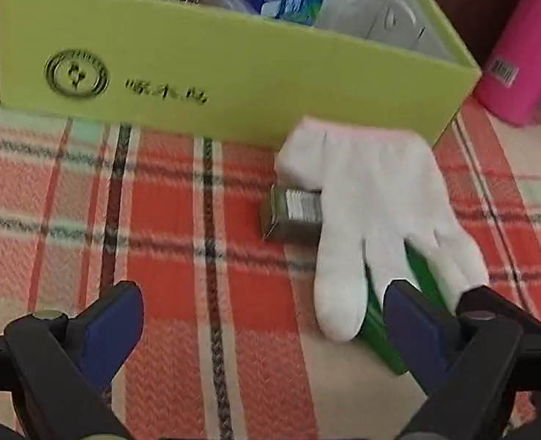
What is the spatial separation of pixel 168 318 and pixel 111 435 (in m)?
0.18

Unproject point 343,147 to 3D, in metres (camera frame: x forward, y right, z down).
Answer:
(0.296, 0.040, -0.040)

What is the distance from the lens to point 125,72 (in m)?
0.28

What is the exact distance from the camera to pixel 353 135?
29.9 centimetres

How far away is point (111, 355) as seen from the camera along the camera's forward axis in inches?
4.67

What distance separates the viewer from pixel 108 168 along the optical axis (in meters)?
0.28

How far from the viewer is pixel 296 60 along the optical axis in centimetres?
28.1

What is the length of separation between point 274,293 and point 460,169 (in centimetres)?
19.7

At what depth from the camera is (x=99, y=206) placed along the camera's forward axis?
26.8 centimetres

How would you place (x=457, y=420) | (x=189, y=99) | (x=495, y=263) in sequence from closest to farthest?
(x=457, y=420) < (x=189, y=99) < (x=495, y=263)

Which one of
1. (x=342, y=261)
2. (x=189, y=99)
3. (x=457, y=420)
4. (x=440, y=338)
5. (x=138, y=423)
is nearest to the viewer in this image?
(x=457, y=420)

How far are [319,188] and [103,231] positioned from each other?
0.12 meters

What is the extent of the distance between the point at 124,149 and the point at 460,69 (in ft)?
0.66

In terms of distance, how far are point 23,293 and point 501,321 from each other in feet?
0.65

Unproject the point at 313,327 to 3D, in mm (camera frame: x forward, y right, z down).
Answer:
(266, 21, 54)

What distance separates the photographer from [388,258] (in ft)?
0.91

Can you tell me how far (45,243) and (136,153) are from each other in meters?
0.08

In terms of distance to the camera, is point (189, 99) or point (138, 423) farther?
point (189, 99)

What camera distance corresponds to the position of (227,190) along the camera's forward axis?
30.4 centimetres

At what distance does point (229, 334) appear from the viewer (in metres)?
0.25

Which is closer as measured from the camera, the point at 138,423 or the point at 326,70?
the point at 138,423

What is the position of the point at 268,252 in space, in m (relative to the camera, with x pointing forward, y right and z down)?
(0.287, -0.001, 0.017)
